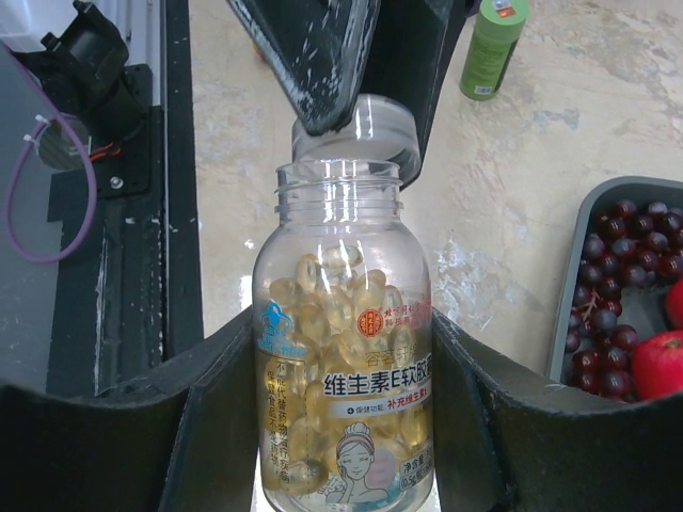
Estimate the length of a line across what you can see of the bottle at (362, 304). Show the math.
Real span ≈ 4.7 cm
Edge pixels: (253, 306), (430, 303)
Span in pixels = √((430 − 253)² + (306 − 303)²) = 177 px
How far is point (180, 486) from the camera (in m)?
0.068
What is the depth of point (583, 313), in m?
0.387
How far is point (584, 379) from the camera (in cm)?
34.8
